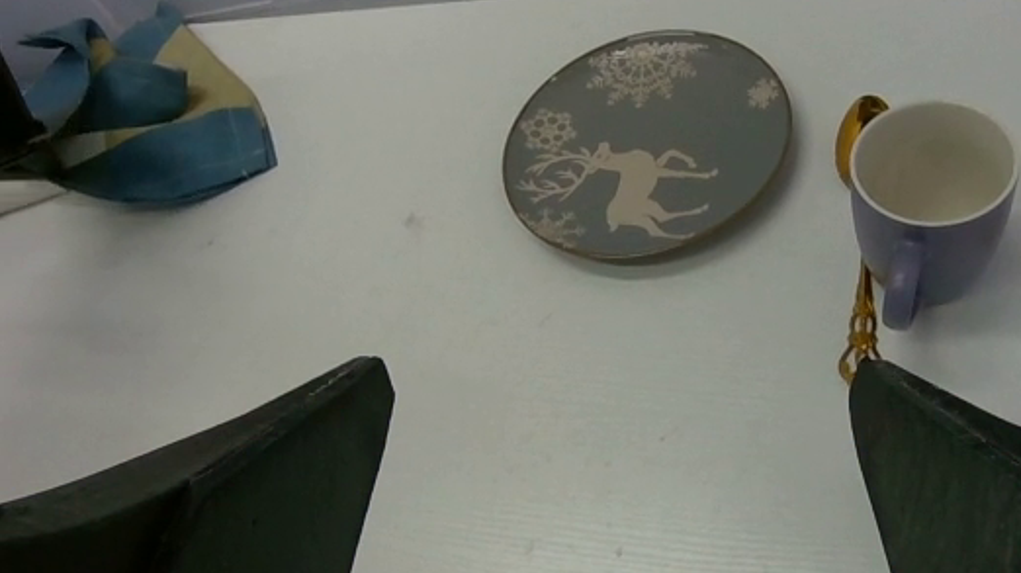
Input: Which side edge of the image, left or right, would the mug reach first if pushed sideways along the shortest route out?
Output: right
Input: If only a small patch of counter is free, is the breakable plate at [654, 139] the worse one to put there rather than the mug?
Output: yes
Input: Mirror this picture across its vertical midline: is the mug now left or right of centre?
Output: left
